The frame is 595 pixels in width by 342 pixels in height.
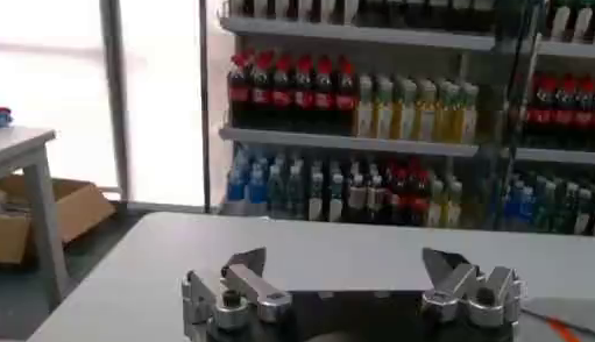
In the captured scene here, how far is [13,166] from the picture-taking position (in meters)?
0.907

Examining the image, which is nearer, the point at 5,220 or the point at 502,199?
the point at 502,199

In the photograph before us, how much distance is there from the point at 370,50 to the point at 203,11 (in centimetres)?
71.7

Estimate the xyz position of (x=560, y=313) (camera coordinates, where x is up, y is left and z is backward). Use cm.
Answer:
(-16.0, -29.5, -41.1)

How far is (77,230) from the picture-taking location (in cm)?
184.3

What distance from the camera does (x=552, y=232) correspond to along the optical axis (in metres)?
1.380

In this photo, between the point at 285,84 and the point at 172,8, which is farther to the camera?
the point at 172,8

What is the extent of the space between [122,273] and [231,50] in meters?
1.289

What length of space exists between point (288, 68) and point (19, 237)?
1.325 metres

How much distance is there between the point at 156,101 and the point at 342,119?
1.082 meters

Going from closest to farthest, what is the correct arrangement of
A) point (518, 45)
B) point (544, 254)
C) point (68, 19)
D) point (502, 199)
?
point (544, 254) < point (518, 45) < point (502, 199) < point (68, 19)

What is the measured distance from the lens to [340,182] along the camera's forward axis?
4.486 feet

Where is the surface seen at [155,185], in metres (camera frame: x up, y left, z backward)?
(-0.077, 0.759, -2.123)

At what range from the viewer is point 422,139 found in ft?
4.288

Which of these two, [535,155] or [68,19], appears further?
[68,19]

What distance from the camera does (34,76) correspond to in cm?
197.6

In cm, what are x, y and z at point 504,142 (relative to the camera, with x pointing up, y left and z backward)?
(9.2, -66.6, -118.5)

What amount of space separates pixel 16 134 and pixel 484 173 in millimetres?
1342

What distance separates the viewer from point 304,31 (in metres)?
1.220

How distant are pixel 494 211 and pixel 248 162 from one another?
89.7 centimetres

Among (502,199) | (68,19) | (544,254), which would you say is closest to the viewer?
(544,254)

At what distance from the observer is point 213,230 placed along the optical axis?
21.98 inches

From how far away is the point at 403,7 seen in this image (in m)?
1.222
